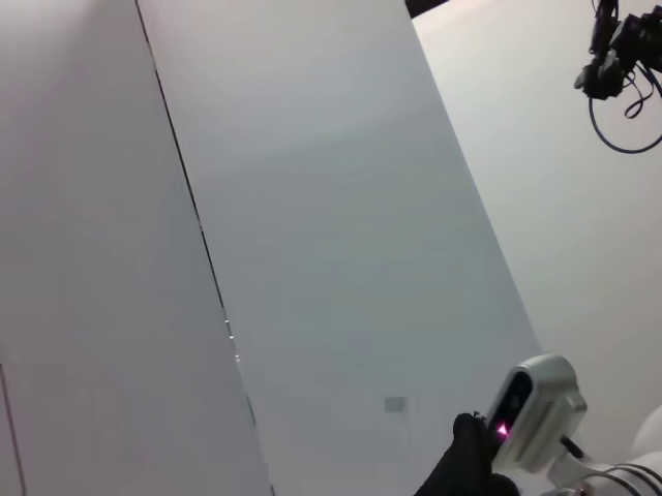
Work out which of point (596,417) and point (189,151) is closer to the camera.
point (189,151)
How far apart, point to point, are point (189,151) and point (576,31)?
1.71m
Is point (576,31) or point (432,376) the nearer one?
point (432,376)
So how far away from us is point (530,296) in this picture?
2.09m
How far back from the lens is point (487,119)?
2.24m
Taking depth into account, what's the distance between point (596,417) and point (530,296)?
0.42m
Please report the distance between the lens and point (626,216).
2.03m
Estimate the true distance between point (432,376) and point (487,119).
1.61m
